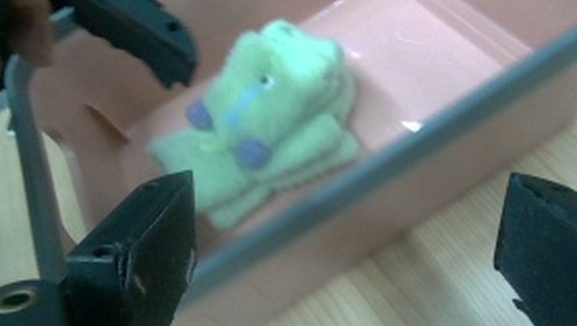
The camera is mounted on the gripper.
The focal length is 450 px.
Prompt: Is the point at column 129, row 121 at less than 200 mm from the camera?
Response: No

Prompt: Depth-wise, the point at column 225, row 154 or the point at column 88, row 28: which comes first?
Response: point at column 88, row 28

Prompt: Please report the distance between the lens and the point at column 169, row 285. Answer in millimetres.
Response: 80

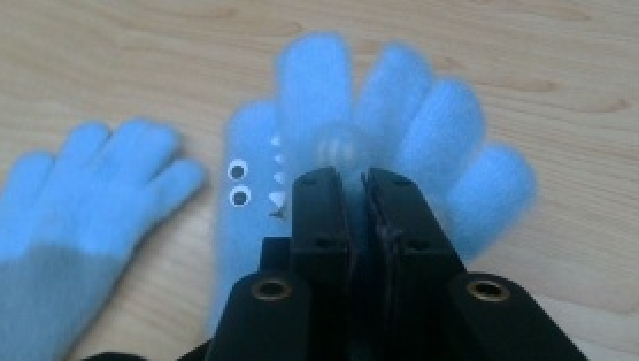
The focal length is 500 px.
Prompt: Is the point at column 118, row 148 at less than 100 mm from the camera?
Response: No

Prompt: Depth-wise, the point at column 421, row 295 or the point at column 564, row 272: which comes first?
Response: point at column 421, row 295

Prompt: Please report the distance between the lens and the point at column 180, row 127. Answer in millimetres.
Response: 242

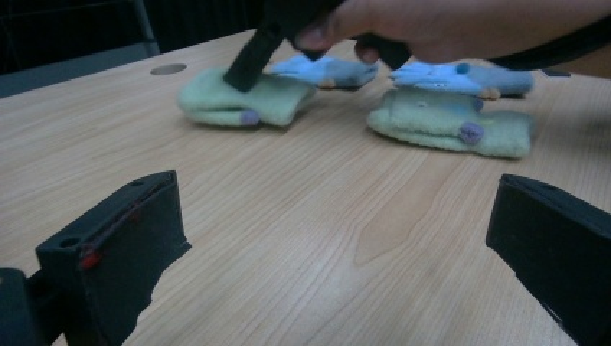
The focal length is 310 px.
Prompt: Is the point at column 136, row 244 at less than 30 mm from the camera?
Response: No

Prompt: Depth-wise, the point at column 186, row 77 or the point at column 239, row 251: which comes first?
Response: point at column 239, row 251

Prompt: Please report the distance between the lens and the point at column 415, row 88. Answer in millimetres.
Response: 266

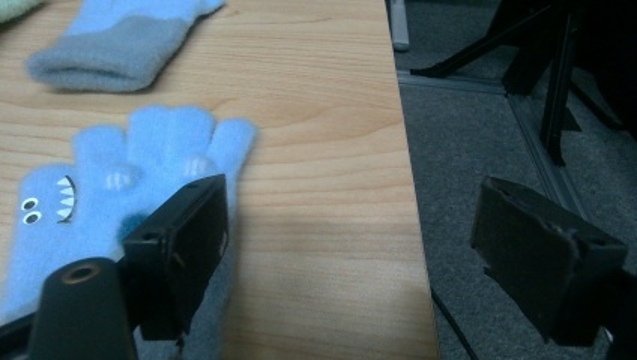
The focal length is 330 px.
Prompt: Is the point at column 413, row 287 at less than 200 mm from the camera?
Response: Yes

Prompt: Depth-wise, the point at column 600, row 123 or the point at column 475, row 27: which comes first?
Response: point at column 600, row 123

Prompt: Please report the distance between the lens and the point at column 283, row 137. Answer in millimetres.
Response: 158

